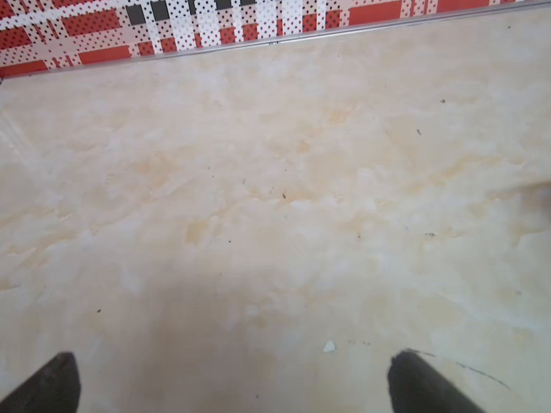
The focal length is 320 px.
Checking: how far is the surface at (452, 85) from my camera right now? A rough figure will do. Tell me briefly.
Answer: 323 millimeters, roughly.
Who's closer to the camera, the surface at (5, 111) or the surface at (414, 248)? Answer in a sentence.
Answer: That's the surface at (414, 248).
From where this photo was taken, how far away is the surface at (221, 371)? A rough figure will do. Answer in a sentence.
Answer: Its depth is about 182 millimeters.
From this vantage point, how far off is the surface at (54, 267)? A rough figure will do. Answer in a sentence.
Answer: It's 216 millimeters away.
